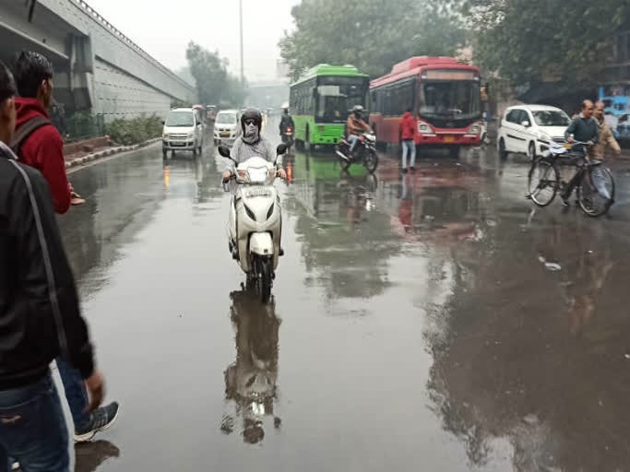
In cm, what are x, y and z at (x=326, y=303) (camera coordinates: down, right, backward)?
(62, 10, -617)

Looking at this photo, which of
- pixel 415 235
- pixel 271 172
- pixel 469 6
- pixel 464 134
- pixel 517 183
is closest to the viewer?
pixel 271 172

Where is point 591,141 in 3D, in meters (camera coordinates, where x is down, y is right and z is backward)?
(-1.50, 4.40, -10.79)

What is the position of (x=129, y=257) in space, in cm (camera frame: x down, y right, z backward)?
(26, -223, -817)

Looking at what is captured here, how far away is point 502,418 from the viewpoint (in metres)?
3.86

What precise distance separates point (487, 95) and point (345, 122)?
6056 millimetres

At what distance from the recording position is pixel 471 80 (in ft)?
72.0

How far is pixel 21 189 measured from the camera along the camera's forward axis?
188 centimetres

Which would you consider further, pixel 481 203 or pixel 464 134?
pixel 464 134

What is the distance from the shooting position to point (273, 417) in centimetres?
389

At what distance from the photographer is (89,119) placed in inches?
1086

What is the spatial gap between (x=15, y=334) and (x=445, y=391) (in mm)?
2923

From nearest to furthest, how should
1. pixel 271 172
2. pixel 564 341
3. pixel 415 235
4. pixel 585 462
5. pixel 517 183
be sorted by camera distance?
pixel 585 462, pixel 564 341, pixel 271 172, pixel 415 235, pixel 517 183

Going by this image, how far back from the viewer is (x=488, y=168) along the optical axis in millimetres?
20061

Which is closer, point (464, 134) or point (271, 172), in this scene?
point (271, 172)

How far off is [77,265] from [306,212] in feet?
15.1

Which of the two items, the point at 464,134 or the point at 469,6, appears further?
the point at 469,6

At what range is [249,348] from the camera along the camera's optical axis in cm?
506

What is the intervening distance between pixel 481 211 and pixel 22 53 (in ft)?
30.0

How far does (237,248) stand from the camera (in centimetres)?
642

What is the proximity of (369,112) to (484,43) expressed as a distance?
25.2 feet

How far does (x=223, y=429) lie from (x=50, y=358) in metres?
1.87

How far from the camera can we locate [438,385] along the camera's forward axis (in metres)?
4.33
